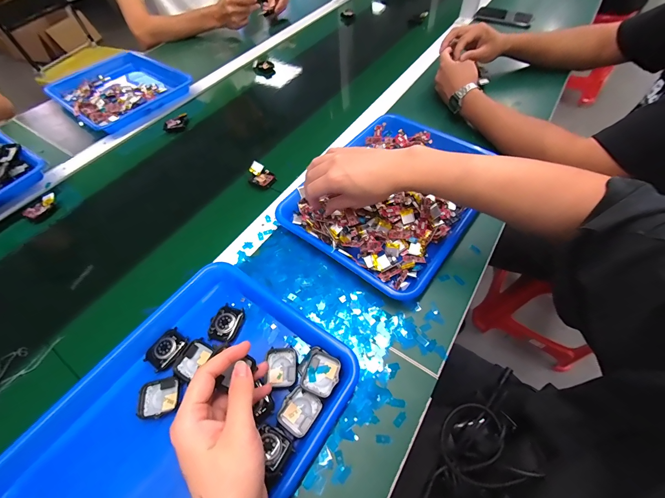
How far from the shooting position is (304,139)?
142.0 centimetres

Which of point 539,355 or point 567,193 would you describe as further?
point 539,355

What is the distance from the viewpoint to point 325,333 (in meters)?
0.341

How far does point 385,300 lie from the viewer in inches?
15.16

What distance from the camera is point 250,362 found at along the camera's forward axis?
280 mm

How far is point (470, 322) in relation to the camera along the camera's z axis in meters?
1.072

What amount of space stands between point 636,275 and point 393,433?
0.874 ft

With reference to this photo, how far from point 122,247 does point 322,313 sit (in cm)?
90.9

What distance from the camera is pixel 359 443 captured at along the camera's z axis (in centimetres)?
30.0

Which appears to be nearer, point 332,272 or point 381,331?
point 381,331

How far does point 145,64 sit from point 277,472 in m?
0.986

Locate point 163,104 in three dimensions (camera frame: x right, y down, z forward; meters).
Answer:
(-0.385, -0.328, 0.652)

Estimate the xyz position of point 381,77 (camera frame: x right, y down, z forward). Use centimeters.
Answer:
(20.4, -71.8, 119.7)

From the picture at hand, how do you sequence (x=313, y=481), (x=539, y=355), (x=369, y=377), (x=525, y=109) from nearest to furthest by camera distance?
(x=313, y=481)
(x=369, y=377)
(x=525, y=109)
(x=539, y=355)

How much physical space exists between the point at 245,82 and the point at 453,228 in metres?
1.221

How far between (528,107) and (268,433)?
975mm

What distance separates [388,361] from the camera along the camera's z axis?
1.129 ft

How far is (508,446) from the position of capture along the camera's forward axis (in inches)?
16.35

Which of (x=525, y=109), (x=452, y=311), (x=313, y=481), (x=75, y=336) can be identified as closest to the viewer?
(x=313, y=481)

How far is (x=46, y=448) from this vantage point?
29.1 centimetres

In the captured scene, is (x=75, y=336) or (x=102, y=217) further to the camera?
(x=102, y=217)

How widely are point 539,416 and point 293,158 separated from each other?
1382 mm

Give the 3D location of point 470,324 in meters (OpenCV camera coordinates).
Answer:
(0.515, 0.284, 1.075)
